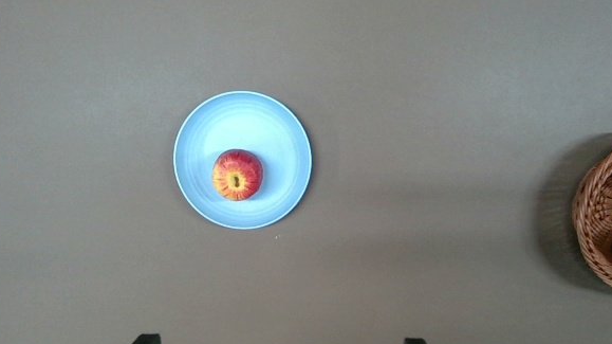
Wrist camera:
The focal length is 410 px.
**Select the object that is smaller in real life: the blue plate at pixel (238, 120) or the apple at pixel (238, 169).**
apple

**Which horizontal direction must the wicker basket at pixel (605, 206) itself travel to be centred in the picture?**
left

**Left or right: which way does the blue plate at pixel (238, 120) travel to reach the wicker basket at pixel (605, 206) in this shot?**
right

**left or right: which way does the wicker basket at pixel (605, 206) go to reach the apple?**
left

